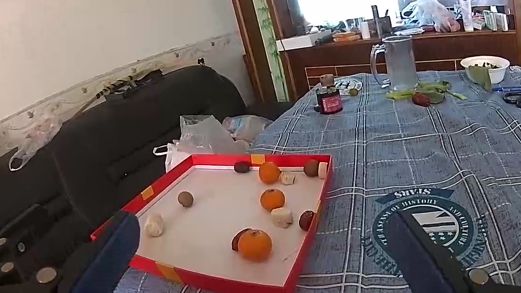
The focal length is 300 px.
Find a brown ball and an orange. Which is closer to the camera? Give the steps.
Brown ball: pixel (185, 198), depth ≈ 40.1 cm
Orange: pixel (254, 245), depth ≈ 28.0 cm
Compare the depths: 28.0 < 40.1
Closer: orange
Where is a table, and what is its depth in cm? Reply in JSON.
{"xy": [480, 159], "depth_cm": 34.8}
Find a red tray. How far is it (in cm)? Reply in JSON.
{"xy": [289, 286], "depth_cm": 23.1}
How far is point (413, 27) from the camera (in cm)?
117.5
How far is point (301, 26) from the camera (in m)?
1.556
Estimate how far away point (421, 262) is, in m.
0.074
